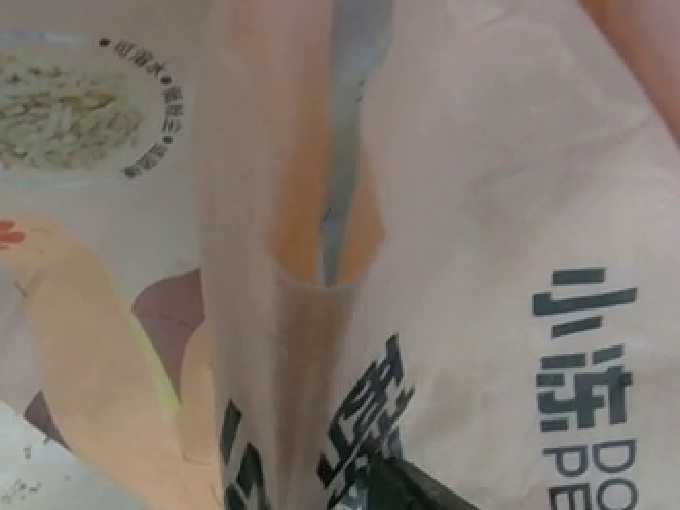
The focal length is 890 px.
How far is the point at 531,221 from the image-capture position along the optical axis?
0.481 ft

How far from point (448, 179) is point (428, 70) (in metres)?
0.02

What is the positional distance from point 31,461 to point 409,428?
238 mm

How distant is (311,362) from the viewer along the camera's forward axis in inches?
5.62

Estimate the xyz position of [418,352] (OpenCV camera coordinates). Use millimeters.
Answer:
(12, 16, 146)

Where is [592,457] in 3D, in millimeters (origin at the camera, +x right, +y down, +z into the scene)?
(41, 34, 155)

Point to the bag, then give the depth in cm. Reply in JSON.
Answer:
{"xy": [422, 266], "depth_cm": 14.4}

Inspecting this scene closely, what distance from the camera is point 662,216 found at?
0.15 m

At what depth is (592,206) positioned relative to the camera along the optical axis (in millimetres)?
147

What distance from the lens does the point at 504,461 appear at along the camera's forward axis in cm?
15.3

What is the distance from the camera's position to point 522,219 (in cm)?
14.6

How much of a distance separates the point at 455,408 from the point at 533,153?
0.136 ft

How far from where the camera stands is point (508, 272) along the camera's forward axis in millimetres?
147

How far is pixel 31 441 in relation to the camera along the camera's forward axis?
329mm
